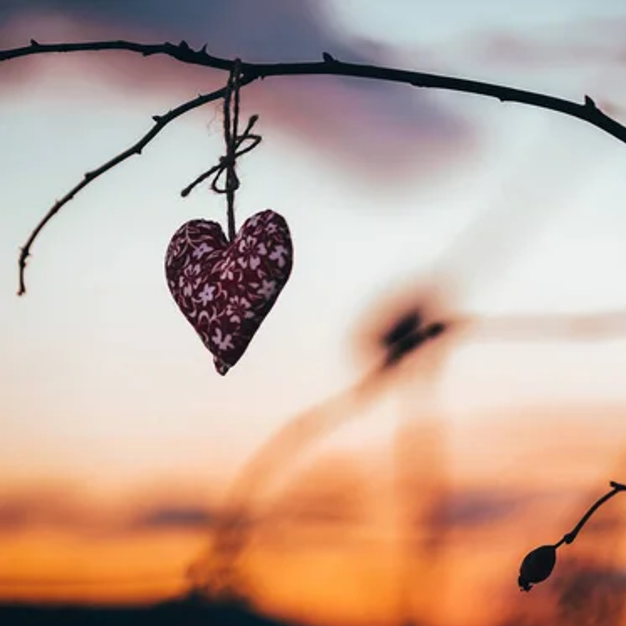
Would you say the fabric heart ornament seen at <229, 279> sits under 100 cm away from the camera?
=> yes
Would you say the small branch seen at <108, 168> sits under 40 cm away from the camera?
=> no
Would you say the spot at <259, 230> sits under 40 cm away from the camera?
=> no
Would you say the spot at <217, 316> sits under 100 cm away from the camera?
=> yes
